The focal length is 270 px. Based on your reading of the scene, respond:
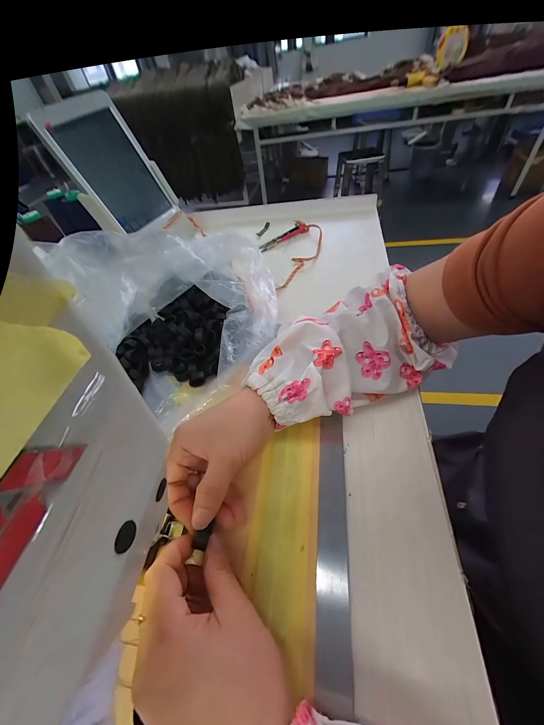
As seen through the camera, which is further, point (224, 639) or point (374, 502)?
point (374, 502)

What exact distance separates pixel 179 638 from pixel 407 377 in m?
0.26

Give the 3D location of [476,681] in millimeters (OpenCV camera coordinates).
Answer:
(119, 186, 161)

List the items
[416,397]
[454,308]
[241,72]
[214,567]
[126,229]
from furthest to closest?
[241,72] → [126,229] → [416,397] → [454,308] → [214,567]

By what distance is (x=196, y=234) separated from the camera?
60.3cm

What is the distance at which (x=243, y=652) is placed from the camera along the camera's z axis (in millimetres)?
149

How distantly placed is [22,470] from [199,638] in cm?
14.4

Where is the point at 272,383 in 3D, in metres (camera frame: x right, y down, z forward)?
(0.001, 0.017, 0.220)

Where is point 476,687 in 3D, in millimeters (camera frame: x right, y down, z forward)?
(118, 188, 159)

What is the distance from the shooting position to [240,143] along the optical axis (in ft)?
7.21

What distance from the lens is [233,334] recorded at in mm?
333

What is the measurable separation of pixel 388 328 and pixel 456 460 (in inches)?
10.17

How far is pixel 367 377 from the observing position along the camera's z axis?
0.26 metres

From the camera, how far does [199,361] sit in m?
0.33

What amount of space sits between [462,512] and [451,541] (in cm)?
13.7

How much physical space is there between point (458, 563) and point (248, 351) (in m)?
0.26

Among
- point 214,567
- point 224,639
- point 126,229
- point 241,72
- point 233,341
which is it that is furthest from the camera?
point 241,72

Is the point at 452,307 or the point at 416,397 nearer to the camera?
the point at 452,307

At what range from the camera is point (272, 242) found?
517 millimetres

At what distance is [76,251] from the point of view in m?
0.35

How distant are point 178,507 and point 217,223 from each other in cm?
58.0

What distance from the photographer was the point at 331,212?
1.830ft

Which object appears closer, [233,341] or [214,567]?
[214,567]
